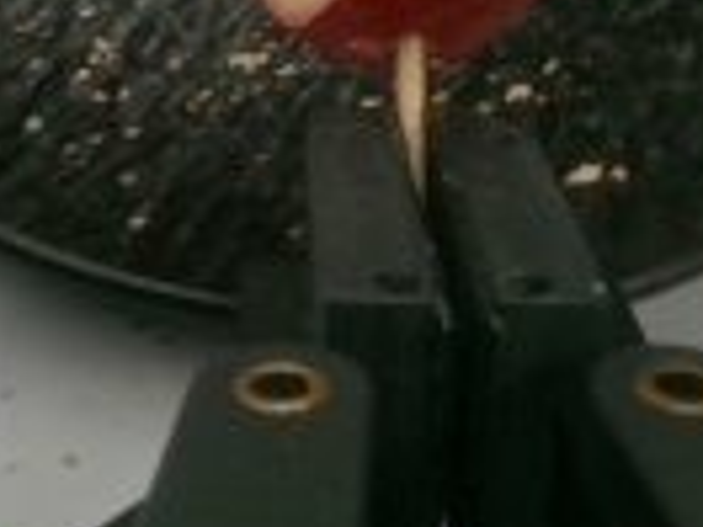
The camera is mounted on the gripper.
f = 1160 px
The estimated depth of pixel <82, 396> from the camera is 0.159 metres.
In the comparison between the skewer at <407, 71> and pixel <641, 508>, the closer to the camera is pixel <641, 508>.
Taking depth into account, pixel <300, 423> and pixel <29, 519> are 0.091 metres apart.
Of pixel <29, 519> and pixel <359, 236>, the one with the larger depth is pixel <29, 519>.
